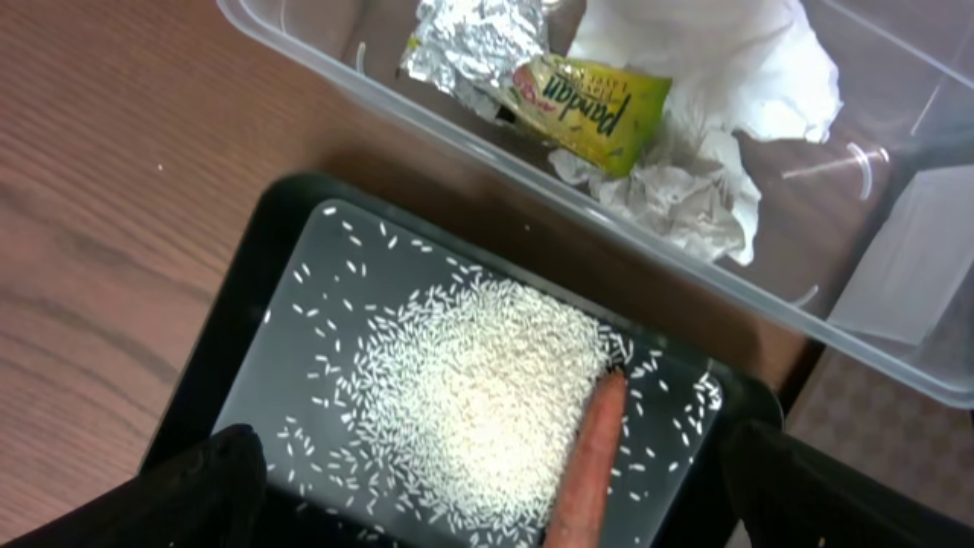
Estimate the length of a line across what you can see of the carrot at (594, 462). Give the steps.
True size ≈ 2.1 cm
Edges: (570, 458), (611, 466)
Size in the image = √((611 - 570)² + (466 - 458)²) = 42 px
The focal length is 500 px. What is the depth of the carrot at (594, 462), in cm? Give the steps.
Distance from the camera = focal length · true size / size in the image = 500 · 2.1 / 42 = 25.0 cm
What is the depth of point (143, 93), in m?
0.259
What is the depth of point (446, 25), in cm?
24.7
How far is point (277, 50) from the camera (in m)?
0.258
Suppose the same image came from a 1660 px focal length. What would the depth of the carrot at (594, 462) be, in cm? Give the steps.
Distance from the camera = focal length · true size / size in the image = 1660 · 2.1 / 42 = 83.0 cm
